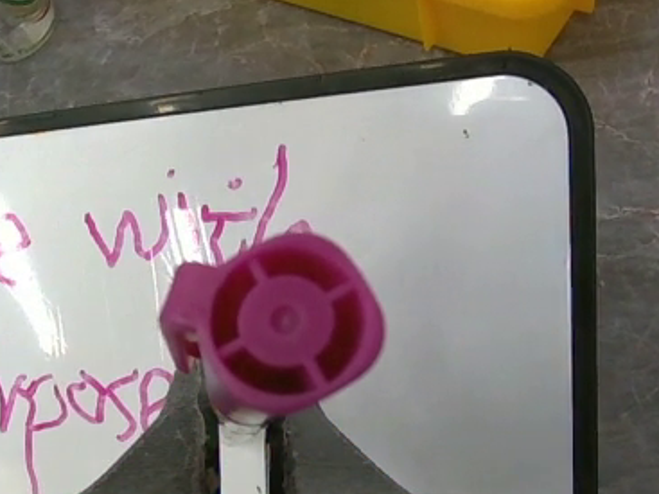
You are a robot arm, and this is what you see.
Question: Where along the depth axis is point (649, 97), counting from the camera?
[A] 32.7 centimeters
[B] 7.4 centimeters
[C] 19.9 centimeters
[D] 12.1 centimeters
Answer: A

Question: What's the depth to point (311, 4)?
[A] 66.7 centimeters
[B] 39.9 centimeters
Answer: B

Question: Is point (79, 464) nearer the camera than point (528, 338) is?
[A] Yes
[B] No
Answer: B

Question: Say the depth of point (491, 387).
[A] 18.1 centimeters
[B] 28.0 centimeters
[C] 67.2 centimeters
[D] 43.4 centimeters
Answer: A

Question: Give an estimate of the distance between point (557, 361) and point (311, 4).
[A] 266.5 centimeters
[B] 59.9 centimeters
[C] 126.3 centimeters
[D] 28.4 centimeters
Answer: D

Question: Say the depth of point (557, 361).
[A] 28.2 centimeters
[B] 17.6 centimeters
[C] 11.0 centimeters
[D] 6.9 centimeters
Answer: B

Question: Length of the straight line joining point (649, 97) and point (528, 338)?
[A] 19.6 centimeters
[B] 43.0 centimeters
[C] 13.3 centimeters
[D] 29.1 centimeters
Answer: A

